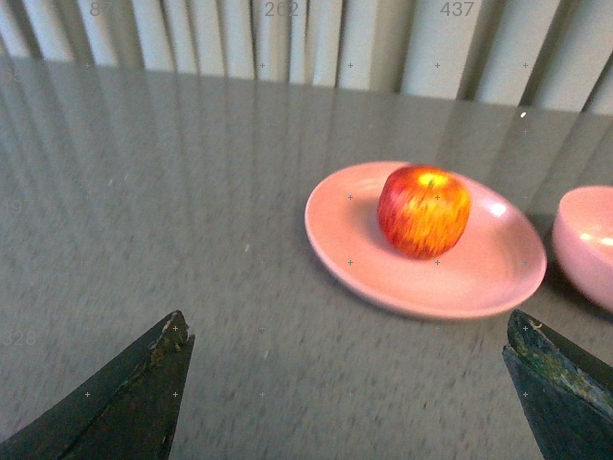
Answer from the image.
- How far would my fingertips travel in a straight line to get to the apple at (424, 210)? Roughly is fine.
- 8 inches
